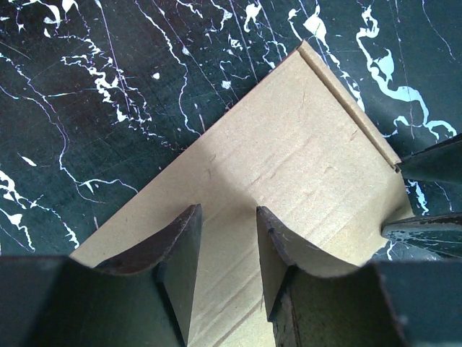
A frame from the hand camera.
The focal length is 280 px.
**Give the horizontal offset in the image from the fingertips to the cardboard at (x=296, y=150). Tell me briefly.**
1.5 inches right or so.

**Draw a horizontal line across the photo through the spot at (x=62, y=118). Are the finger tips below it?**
Yes.

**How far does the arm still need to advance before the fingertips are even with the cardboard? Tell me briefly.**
Roughly 1.2 inches.

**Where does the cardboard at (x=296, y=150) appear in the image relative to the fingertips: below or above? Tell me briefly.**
In the image, the cardboard at (x=296, y=150) is above the fingertips.

